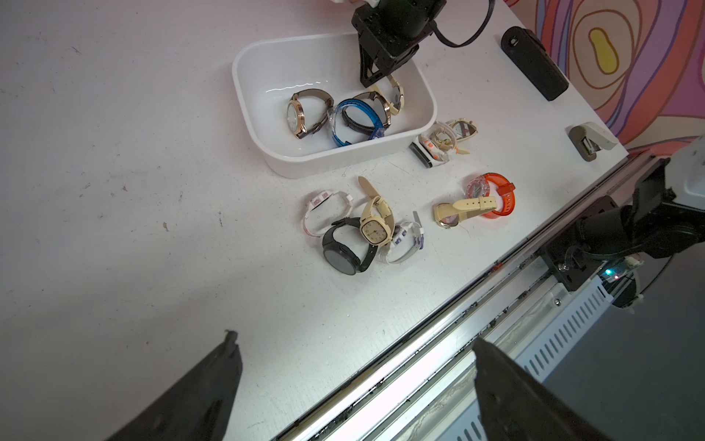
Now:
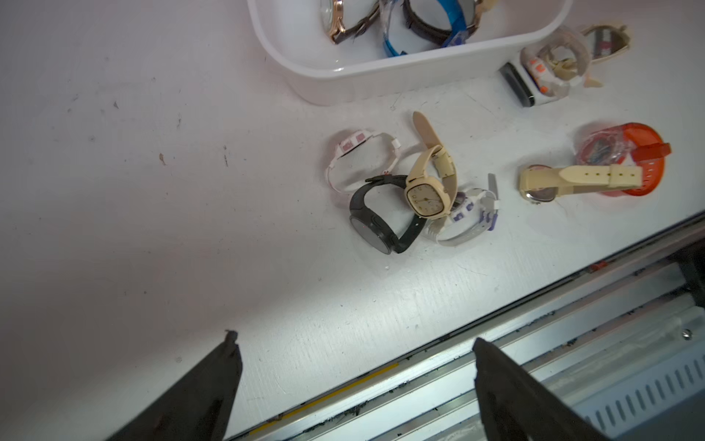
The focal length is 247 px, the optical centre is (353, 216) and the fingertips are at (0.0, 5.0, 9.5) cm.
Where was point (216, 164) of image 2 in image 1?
[213, 226]
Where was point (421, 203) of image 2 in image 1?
[372, 234]
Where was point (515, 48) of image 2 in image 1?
[414, 135]
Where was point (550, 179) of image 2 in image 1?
[450, 210]
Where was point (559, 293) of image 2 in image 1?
[477, 288]
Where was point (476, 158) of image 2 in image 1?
[404, 203]
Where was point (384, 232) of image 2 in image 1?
[350, 256]
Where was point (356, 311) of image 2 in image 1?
[335, 327]
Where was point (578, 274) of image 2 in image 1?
[487, 274]
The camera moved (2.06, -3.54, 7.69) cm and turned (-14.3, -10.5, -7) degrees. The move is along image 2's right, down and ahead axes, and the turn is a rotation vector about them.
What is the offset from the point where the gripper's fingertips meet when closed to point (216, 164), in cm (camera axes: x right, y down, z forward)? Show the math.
Same point in image 1: (213, 226)
Lens distortion: small
With the camera's turn undone = (213, 226) rotated by (14.3, 10.5, 7) degrees = (268, 152)
Disparity in x = 268 - 216 = 52 px
Pixels from centre = 268 - 353 = -85 px
Depth = (focal length × move right - pixels from centre × move ahead) / disparity = (247 × 2.06 - (-85) × 7.69) / 52 = (508.82 - (-653.65)) / 52 = 1162.47 / 52 = 22.4 cm
Right of the camera ≈ -12.5 cm
Down from the camera ≈ -4.4 cm
From the fingertips = (right, down, depth) - fingertips = (-12.5, -4.4, 22.4) - (0.0, 5.0, 9.5) = (-12.5, -9.4, 12.9) cm
Would closing now pinch that exact spot? no
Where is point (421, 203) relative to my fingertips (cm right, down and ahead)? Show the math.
Same point in image 1: (372, 234)
Lens distortion: small, but non-square pixels can throw off triangulation
Estimated depth ≈ 20.6 cm
Right of the camera = (x - centre x) × depth / focal length = (421 - 353) × 20.6 / 247 = 5.7 cm
Down from the camera = (y - centre y) × depth / focal length = (203 - 216) × 20.6 / 247 = -1.1 cm
From the fingertips = (right, down, depth) - fingertips = (5.7, -1.1, 20.6) - (0.0, 5.0, 9.5) = (5.7, -6.1, 11.1) cm
Would closing now pinch that exact spot? no
